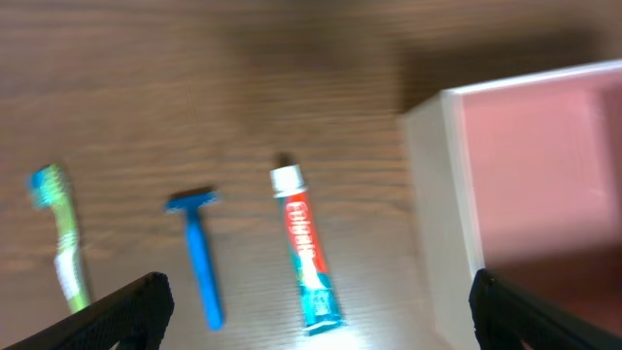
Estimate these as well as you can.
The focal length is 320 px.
[INFO] distance camera to the spot at column 500, row 148: 287 mm.
[INFO] the spot at column 136, row 192 camera range: 268 mm.
[INFO] front-most of the spot at column 131, row 330, the spot at column 265, row 203: The spot at column 131, row 330.
[INFO] the spot at column 500, row 148 / the spot at column 265, row 203 distance: 218 mm.
